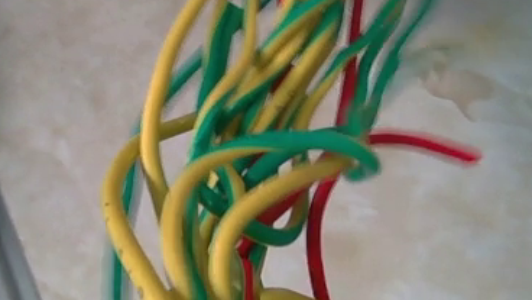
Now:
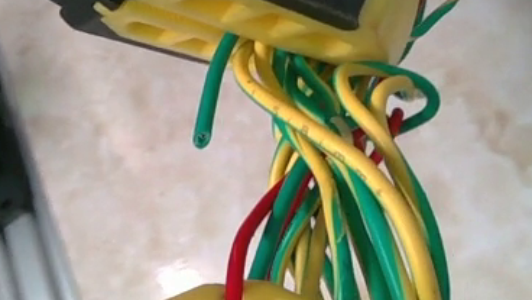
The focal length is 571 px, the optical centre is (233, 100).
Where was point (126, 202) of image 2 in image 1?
[86, 195]
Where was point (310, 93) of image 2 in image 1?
moved
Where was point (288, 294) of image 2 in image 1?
on the gripper
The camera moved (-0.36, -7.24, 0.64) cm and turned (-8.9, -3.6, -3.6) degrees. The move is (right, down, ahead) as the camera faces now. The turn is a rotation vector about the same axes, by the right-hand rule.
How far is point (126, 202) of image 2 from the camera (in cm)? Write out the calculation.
Match in image 1: (86, 195)
Lens distortion: small
With the camera's turn undone = (86, 195) rotated by (8.9, 3.6, 3.6) degrees = (123, 97)
Parallax in y = 97 - 202 = -105 px
Pixels from centre = 97 - 100 = -3 px
Depth = (focal length × move down - pixels from centre × move ahead) / parallax = (571 × (-7.24) - (-3) × 0.64) / (-105) = (-4134.04 - (-1.92)) / (-105) = -4132.12 / (-105) = 39.4 cm
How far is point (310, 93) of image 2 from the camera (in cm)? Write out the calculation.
Match in image 1: it moved, so can't triangulate
Depth ≈ 11.5 cm
